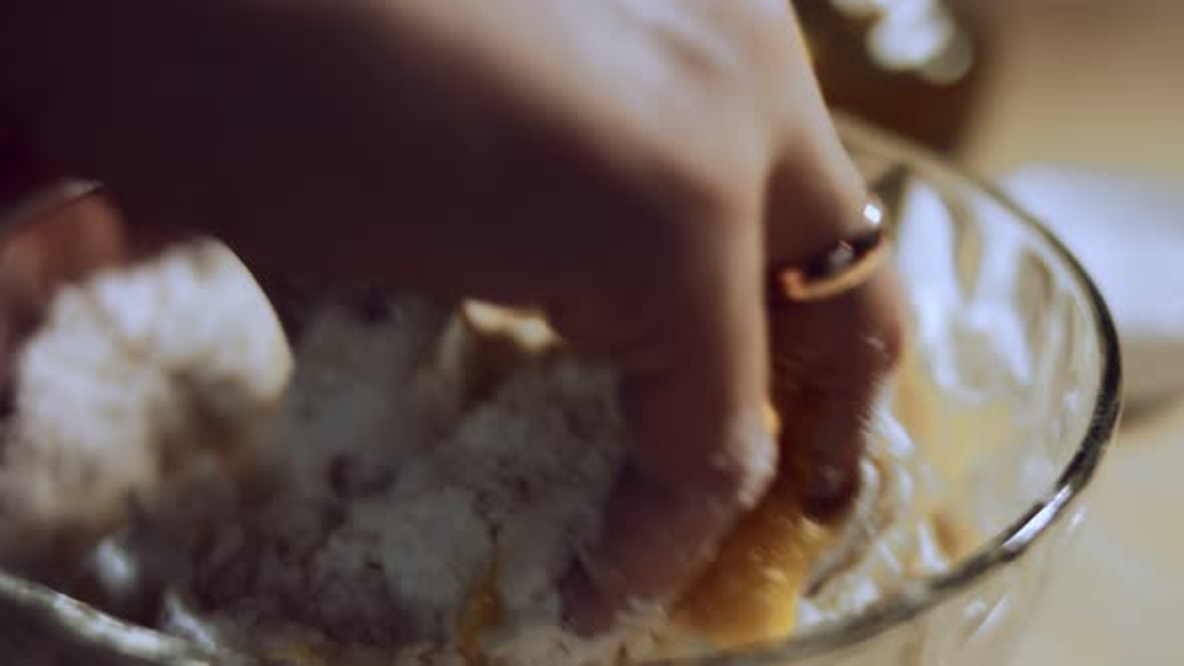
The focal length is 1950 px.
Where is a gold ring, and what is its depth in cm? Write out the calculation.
Pixel: (835, 263)
Endpoints: (773, 301), (890, 227)
Apparent span = sqrt((890 - 773)**2 + (301 - 227)**2) = 138 px
True span ~ 2.0 cm
Distance from the camera = focal length * true span / apparent span = 1950 * 2.0 / 138 = 28.3 cm
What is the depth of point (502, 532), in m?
0.301
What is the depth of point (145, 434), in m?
0.343
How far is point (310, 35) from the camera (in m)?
0.225
